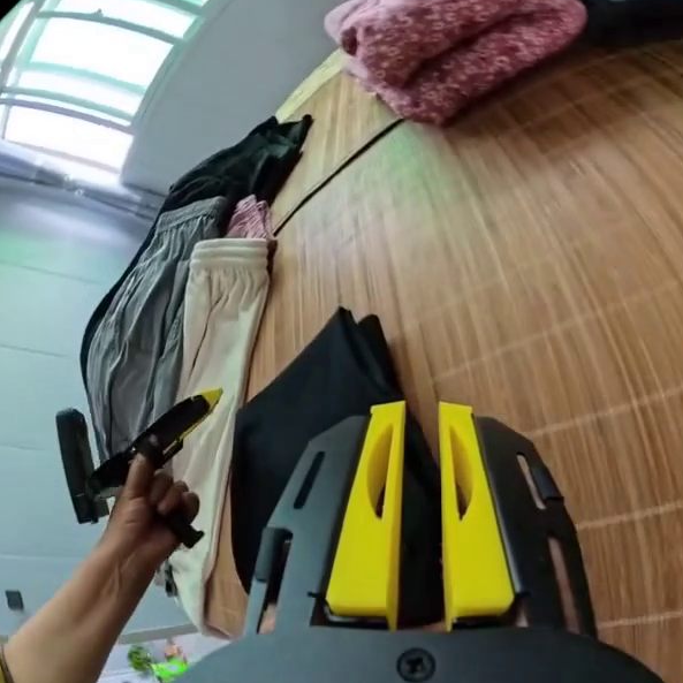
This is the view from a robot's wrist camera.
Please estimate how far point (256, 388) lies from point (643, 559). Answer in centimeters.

About 46.3 cm

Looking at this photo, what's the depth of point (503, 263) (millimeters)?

About 214 mm

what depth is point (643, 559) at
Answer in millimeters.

About 84 mm

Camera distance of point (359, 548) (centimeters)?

About 6.2 cm

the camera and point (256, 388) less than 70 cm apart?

Yes

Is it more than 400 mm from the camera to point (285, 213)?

Yes

